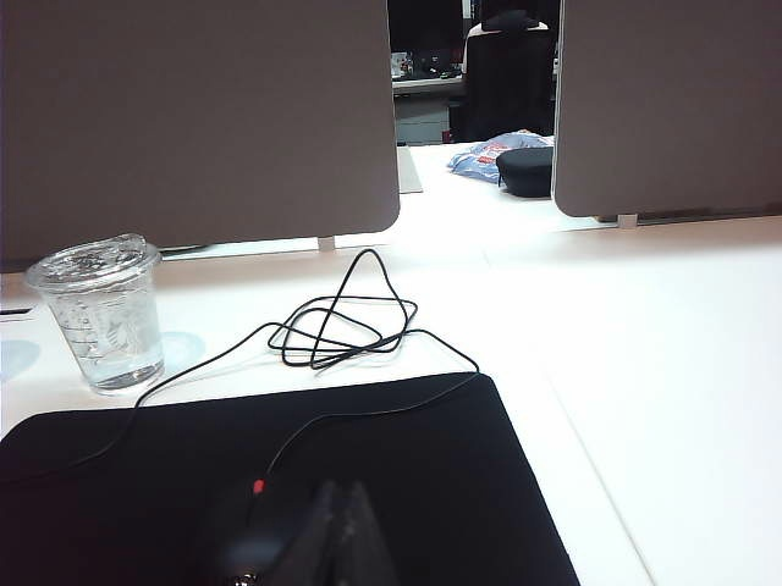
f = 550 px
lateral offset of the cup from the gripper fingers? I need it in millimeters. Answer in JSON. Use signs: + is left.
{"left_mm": 220}
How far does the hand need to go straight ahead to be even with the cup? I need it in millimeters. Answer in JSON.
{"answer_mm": 287}
